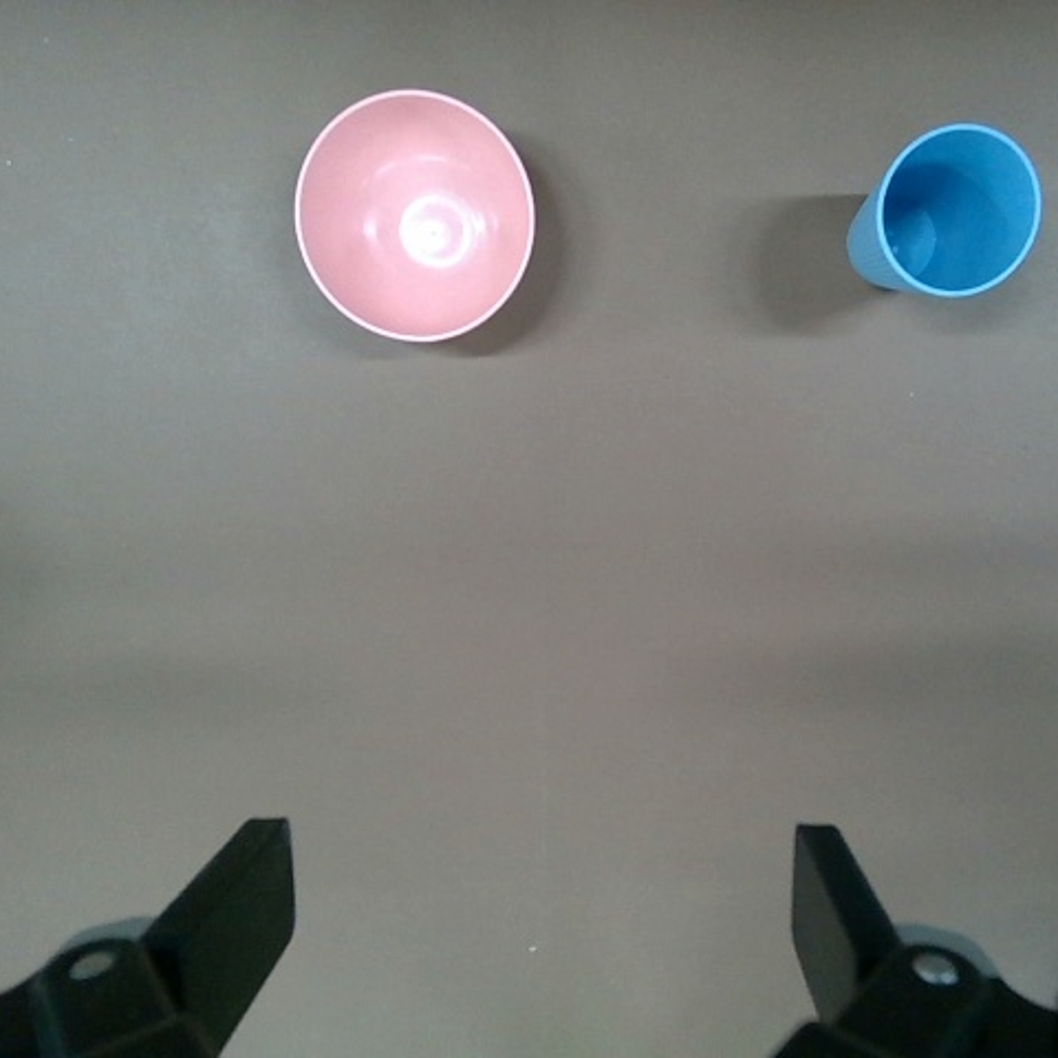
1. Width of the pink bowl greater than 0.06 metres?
Yes
